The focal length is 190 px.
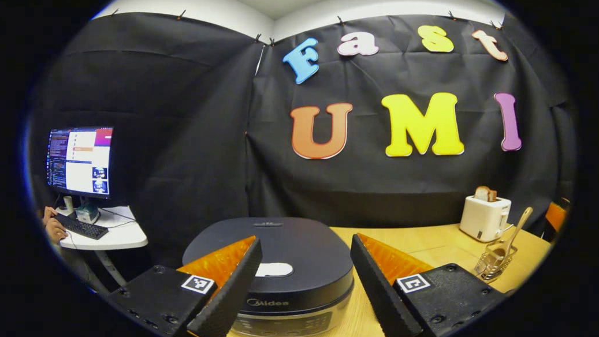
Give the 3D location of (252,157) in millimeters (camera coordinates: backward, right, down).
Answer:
(-971, -258, -64)

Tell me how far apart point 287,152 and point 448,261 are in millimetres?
819

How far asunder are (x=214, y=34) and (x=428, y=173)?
53.93 inches

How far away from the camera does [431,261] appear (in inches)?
13.48

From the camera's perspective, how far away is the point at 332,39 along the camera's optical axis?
30.40 inches

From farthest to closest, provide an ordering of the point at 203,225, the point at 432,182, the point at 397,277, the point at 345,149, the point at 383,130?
the point at 203,225 > the point at 345,149 > the point at 383,130 > the point at 432,182 > the point at 397,277

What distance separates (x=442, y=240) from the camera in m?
0.45

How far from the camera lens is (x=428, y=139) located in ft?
1.84

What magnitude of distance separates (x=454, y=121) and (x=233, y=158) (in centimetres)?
106.3

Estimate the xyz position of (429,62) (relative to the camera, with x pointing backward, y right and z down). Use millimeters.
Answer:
(-512, 557, -521)

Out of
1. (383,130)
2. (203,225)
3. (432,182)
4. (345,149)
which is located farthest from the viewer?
(203,225)

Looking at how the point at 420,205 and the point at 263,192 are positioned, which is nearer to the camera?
the point at 420,205

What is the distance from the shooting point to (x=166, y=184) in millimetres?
725

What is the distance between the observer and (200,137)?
824mm

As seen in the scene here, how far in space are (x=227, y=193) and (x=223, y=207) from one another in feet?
0.29

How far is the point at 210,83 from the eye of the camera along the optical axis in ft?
2.67

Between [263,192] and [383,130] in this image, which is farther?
[263,192]

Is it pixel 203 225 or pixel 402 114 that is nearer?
pixel 402 114

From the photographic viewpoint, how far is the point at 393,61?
60.8 centimetres

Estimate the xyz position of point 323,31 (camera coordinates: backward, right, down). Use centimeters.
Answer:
(-79.9, 12.7, -93.1)

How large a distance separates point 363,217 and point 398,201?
169mm

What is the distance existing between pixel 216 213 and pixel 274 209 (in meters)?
0.32

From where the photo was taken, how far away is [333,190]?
29.69 inches
